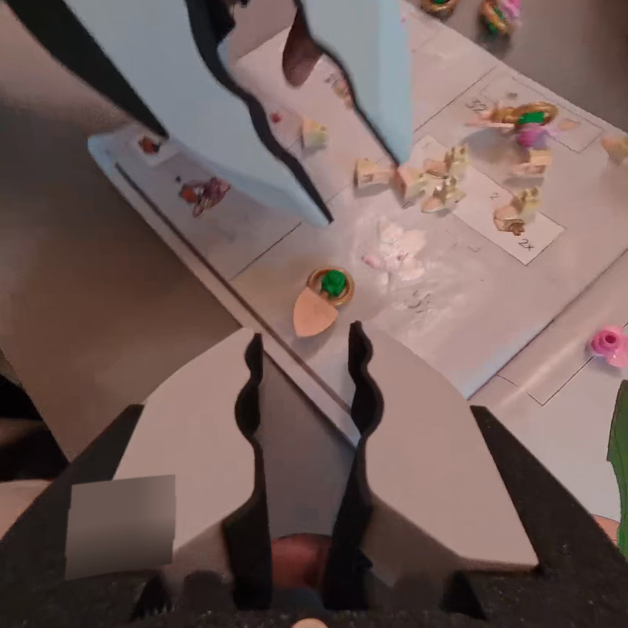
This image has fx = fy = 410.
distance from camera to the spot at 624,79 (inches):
7.9
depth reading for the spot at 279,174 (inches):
5.2
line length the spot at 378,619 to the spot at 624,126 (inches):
8.9
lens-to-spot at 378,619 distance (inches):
1.9
